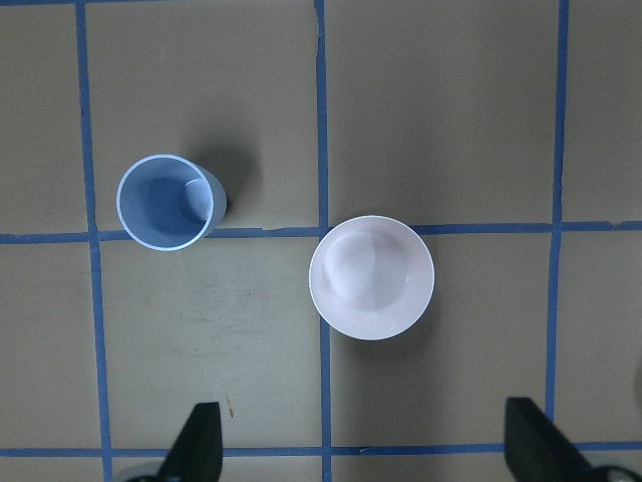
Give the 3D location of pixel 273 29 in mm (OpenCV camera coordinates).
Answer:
(-50, -212, 462)

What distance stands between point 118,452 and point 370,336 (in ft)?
1.010

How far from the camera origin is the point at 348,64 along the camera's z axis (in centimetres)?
46.5

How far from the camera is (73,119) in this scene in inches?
18.60

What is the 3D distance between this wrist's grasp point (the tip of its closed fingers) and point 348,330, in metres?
0.292

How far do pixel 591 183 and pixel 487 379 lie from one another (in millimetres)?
229

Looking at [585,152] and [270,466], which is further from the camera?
[270,466]

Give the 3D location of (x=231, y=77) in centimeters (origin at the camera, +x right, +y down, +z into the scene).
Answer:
(-9.3, -16.6, 46.7)

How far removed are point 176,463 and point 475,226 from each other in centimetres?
42.1

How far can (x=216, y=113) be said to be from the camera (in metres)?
0.471

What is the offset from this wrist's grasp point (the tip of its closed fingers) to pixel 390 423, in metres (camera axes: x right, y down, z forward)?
(0.060, 0.136, 0.340)

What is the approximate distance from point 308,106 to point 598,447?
0.475 metres

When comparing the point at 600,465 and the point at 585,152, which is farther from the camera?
the point at 600,465

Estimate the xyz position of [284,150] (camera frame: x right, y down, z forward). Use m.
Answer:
(-0.040, -0.094, 0.474)

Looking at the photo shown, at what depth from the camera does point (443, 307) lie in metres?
0.488

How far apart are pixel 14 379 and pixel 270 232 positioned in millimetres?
320

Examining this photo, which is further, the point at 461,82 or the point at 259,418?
the point at 259,418

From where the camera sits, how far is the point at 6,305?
0.491 metres

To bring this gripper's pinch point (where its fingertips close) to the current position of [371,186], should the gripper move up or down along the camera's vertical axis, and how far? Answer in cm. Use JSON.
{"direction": "up", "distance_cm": 11.5}

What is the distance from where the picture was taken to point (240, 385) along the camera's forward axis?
1.632 ft

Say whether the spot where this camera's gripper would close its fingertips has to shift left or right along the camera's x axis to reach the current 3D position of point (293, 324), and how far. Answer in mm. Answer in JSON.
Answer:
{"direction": "left", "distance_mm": 44}

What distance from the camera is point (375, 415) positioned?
499 mm

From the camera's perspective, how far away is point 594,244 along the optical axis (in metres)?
0.480

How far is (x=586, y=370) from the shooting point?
1.616ft

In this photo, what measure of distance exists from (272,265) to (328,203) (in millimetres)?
87
